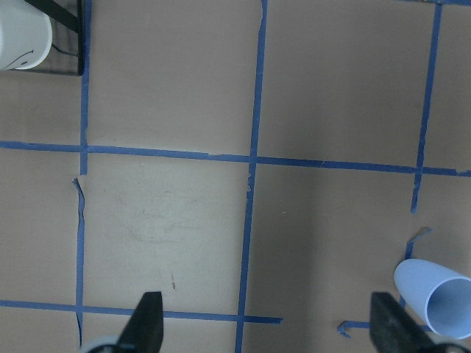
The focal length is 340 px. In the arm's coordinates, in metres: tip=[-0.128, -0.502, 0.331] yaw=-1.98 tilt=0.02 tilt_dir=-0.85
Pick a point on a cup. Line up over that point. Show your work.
Cup: pixel (425, 282)
Where the gripper would land: (244, 197)
Error right in the picture ≈ 0.226 m
Error up in the picture ≈ -0.101 m
Picture right, in the arm's axes = (cos(yaw), sin(yaw)) = (cos(-1.98), sin(-1.98)) = (-0.398, -0.917)
Picture up, in the arm's axes = (-sin(yaw), cos(yaw)) = (0.917, -0.398)
Move = error right × picture right + error up × picture up = 0.226 × (-0.398, -0.917) + (-0.101) × (0.917, -0.398) = (-0.183, -0.167) m
Goal = tip + move = (-0.128, -0.502) + (-0.183, -0.167) = (-0.311, -0.669) m
Distance to move = √((-0.183)² + (-0.167)²) = 0.248 m
Already lined up (within 0.02 m)? 0.248 ≥ 0.02, so no
